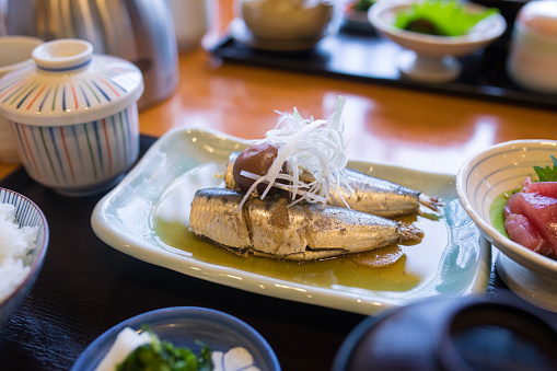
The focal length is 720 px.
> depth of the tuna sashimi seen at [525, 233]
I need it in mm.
about 371mm
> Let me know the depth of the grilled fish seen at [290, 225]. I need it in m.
about 0.390m
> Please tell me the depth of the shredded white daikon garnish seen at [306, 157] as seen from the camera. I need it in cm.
about 42.0cm
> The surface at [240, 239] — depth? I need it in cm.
about 39.3cm
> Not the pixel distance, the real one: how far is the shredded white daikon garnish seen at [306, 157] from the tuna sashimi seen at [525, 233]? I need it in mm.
about 128mm
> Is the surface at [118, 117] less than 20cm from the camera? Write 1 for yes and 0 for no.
0
